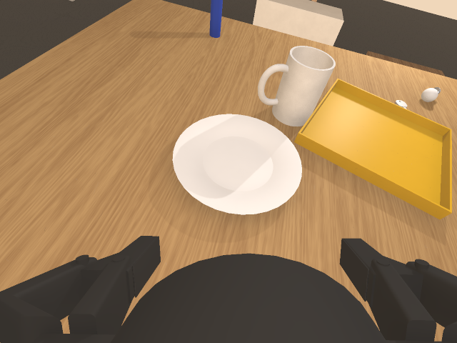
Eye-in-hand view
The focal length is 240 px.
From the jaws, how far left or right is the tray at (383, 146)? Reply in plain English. Measured sideways from the fingers, the position of the tray at (383, 146) is 217 millimetres to the right.
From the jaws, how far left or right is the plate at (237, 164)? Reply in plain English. Measured sideways from the fingers, the position of the plate at (237, 164) is 16 millimetres to the left.
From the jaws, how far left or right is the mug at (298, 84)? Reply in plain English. Measured sideways from the fingers, the position of the mug at (298, 84) is 66 millimetres to the right.
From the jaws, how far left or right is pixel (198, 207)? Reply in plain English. Measured sideways from the fingers, the position of pixel (198, 207) is 57 millimetres to the left.
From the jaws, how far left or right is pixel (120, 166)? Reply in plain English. Measured sideways from the fingers, the position of pixel (120, 166) is 155 millimetres to the left.
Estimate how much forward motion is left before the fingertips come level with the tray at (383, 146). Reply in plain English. The axial distance from the jaws to the tray at (383, 146) is 275 millimetres.
